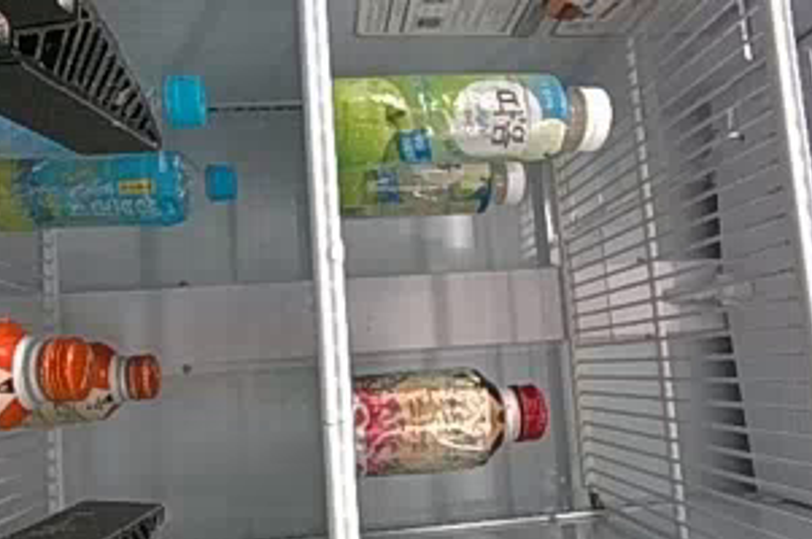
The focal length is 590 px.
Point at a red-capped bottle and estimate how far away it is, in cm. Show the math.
Pixel: (430, 419)
Edge pixels: (447, 369), (454, 469)
Size in pixels = sqrt((454 - 447)^2 + (469 - 369)^2) = 100 px
Actual size ≈ 6.2 cm
Distance = focal length * actual size / size in pixels = 590 * 6.2 / 100 = 36.6 cm
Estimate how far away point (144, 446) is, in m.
0.633
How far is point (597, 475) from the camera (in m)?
0.641
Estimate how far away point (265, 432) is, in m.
0.647
